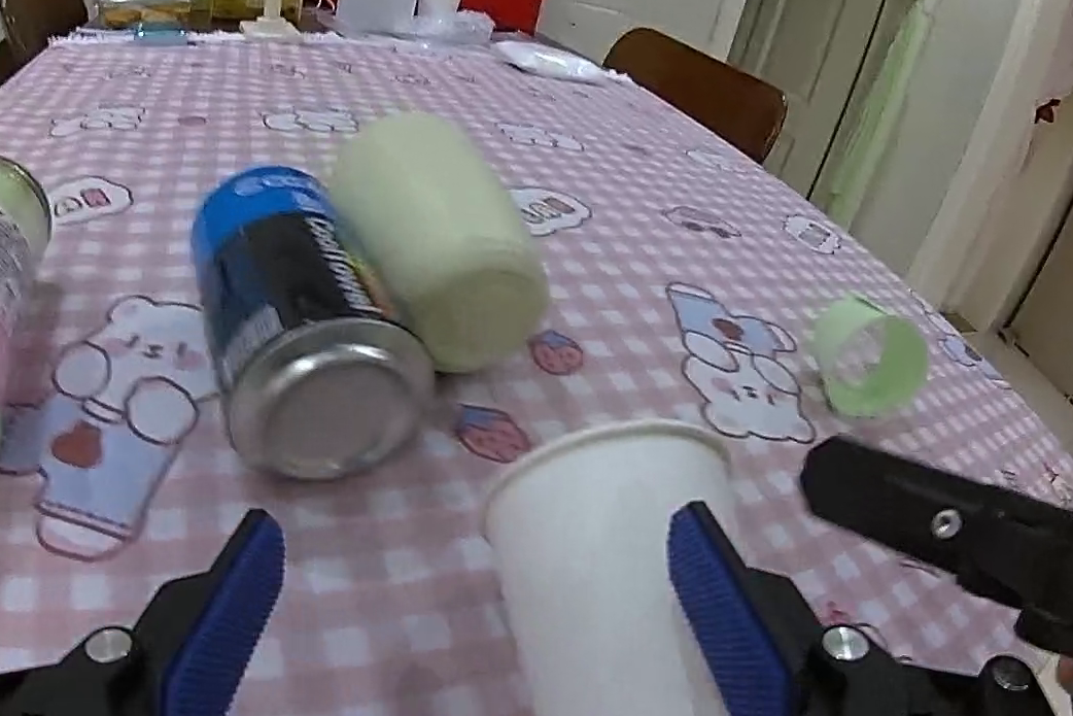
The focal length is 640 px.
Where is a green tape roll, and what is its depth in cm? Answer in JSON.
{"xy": [893, 379], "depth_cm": 30.3}
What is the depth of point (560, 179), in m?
0.472
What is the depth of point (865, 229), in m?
2.003
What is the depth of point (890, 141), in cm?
183.5
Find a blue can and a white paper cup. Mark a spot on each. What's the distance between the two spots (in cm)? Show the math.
Blue can: pixel (326, 383), depth ≈ 17.0 cm
White paper cup: pixel (624, 700), depth ≈ 11.4 cm
Offset in the image plane ≈ 9.5 cm
Depth offset = 17.0 − 11.4 = 5.6 cm
Distance = √(offset in the image plane² + depth offset²) = √(9.5² + 5.6²) = 11.0 cm
